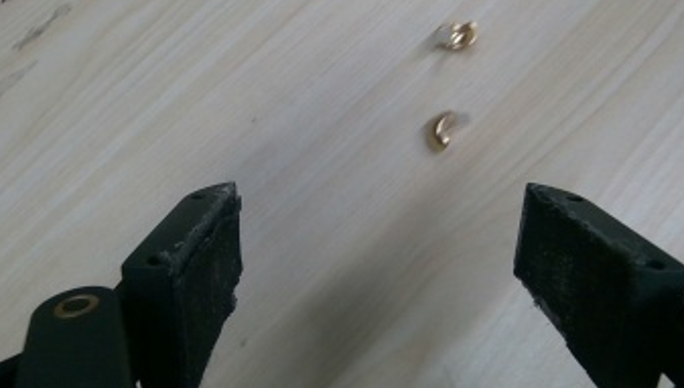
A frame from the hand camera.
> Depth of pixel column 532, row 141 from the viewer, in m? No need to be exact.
0.16
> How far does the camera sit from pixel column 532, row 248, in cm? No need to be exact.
10
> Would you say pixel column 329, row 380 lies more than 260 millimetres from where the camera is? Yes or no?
No.
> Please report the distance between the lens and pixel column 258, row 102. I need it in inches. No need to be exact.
7
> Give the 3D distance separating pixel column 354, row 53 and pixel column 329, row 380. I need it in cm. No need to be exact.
12
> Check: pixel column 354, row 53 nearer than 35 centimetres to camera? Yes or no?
Yes.
